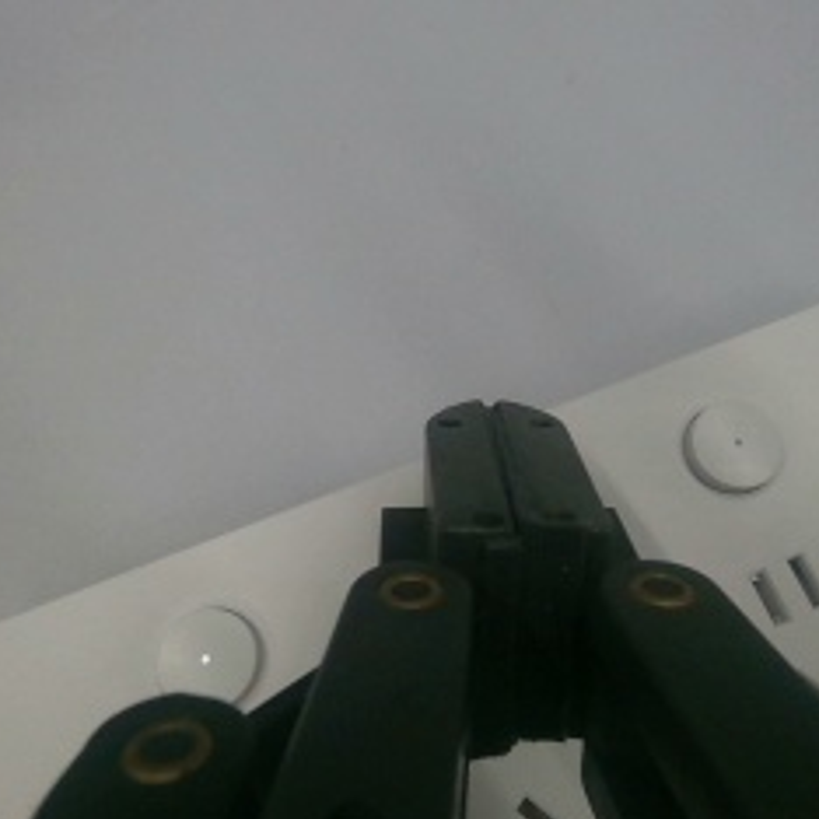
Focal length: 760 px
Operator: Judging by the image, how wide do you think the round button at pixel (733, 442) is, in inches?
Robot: 0.6 inches
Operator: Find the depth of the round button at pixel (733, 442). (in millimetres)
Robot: 113 millimetres
